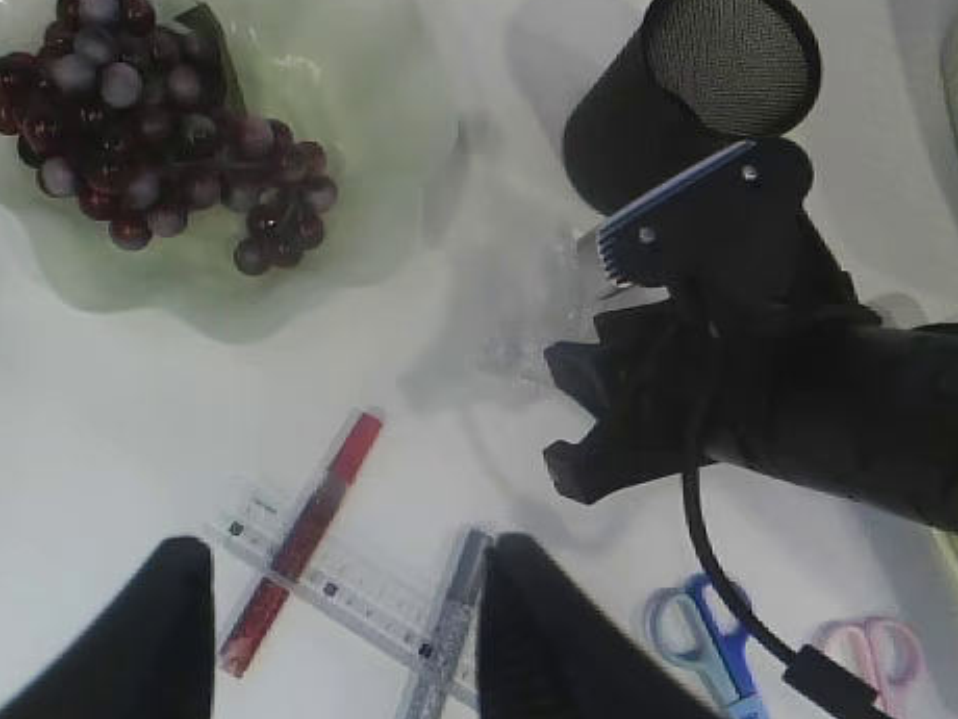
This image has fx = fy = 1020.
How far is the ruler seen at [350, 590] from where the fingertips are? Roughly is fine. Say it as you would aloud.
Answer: Thirty-six centimetres
